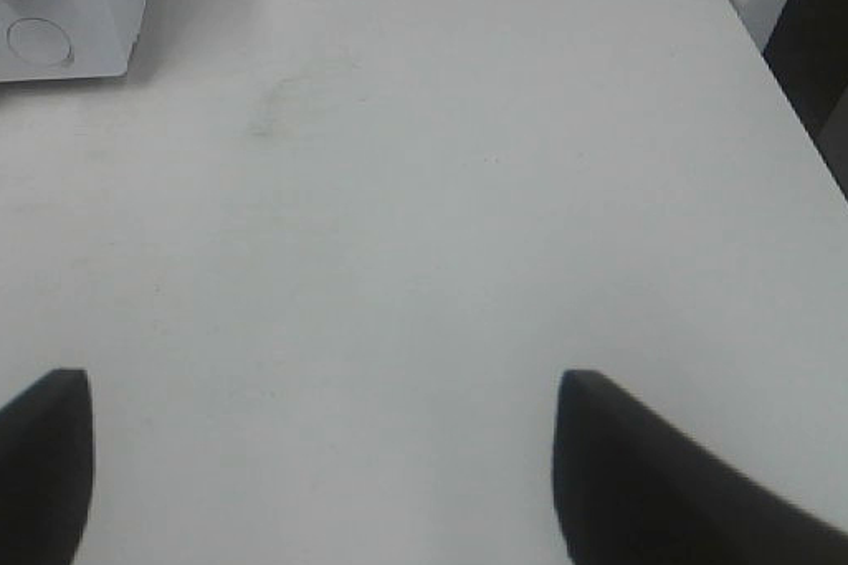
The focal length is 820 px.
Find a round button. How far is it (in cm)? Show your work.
Location: (37, 40)
Opposite edges: (9, 42), (70, 42)
Span in the image = 70 - 9 = 61 px
Actual span ~ 3.6 cm
Depth = focal length * actual span / span in the image = 820 * 3.6 / 61 = 48.4 cm
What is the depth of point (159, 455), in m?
0.370
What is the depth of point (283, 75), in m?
0.537
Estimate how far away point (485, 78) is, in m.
0.527
